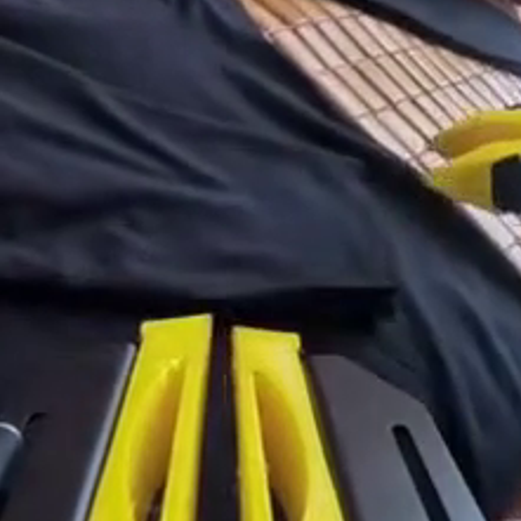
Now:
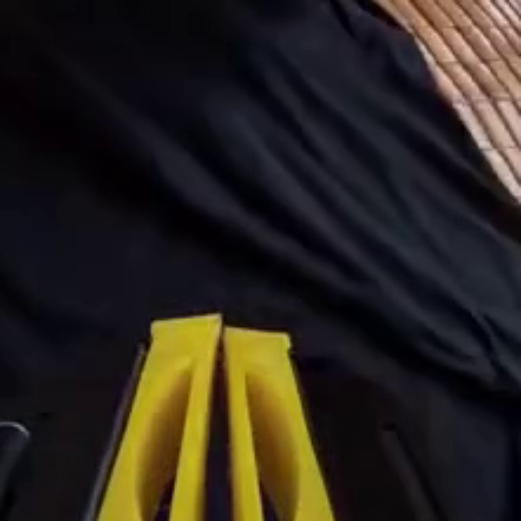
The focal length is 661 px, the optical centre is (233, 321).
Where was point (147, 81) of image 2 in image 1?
out of view
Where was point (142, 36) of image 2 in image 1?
out of view
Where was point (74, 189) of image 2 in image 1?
out of view
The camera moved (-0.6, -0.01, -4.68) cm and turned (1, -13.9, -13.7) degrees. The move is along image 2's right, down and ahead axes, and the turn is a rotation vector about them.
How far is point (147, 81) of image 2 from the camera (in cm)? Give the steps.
Same point in image 1: out of view, so can't triangulate
Depth ≈ 27.2 cm
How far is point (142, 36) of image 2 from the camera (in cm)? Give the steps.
Same point in image 1: out of view, so can't triangulate
Depth ≈ 28.0 cm
